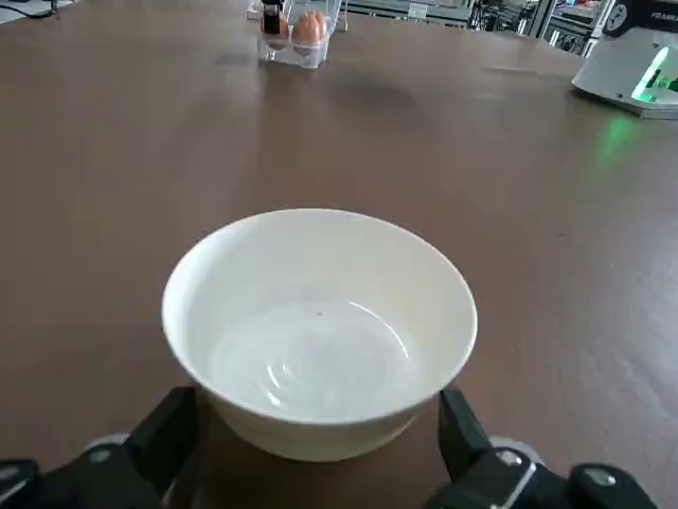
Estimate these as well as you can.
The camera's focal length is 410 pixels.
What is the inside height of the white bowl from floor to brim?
around 42 millimetres
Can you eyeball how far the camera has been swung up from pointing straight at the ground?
around 53°
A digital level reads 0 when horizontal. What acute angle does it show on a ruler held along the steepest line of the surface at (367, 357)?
around 10°
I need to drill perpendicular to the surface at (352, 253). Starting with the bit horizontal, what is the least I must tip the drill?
around 23°
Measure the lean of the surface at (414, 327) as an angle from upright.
around 21°
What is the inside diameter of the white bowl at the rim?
around 104 millimetres
